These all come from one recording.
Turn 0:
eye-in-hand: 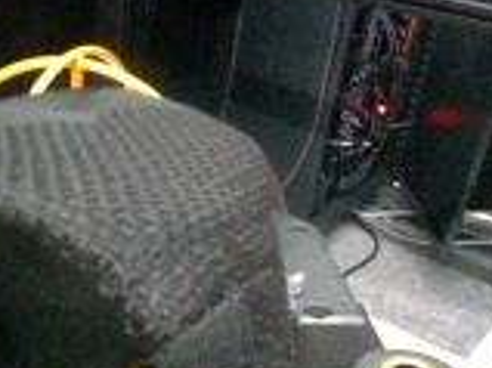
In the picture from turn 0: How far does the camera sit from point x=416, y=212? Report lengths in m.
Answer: 2.14 metres
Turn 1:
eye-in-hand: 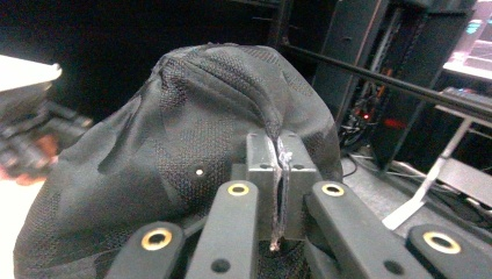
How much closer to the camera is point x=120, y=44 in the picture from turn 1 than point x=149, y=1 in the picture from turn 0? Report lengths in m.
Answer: 0.51 metres
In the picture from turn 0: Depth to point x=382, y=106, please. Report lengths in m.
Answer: 2.18 metres
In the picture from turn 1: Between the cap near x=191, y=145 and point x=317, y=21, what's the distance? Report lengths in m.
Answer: 1.57 metres
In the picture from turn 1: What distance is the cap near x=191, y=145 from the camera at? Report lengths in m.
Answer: 0.12 metres
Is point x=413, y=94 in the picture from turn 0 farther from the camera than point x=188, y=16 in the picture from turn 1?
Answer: Yes
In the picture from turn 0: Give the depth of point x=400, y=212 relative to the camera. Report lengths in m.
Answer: 2.25 metres
